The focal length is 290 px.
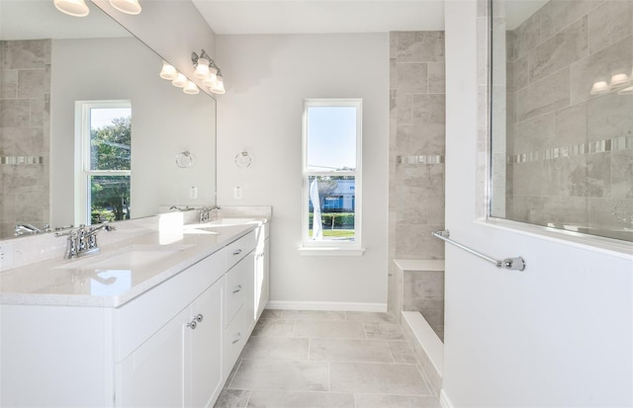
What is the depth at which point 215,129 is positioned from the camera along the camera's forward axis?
291 cm

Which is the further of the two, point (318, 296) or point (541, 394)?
point (318, 296)

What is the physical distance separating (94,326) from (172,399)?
0.51 meters

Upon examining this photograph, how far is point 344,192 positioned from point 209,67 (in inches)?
66.8

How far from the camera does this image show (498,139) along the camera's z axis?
3.99 ft

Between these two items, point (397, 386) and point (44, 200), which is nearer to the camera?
point (44, 200)

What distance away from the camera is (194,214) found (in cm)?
255

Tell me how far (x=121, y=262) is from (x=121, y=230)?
0.38 meters

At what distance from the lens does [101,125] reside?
1482 mm

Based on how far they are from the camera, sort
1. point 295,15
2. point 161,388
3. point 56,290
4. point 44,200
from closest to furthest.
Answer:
point 56,290
point 161,388
point 44,200
point 295,15

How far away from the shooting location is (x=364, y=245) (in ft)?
9.52

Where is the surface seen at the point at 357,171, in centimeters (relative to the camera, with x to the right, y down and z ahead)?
(42, -34, 294)

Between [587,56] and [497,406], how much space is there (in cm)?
169

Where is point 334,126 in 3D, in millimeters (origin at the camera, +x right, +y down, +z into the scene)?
(188, -795, 2941)

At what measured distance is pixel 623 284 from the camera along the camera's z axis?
60cm

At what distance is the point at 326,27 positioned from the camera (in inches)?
109

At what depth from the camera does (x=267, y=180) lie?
2.93 metres

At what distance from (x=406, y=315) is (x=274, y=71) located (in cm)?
263

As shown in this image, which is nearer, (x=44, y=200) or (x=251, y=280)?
(x=44, y=200)

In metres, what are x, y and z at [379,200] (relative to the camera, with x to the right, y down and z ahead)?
(0.64, -0.04, 2.89)

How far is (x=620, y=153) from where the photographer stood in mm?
1160

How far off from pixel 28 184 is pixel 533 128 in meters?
2.18

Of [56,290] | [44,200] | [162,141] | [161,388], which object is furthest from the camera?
[162,141]
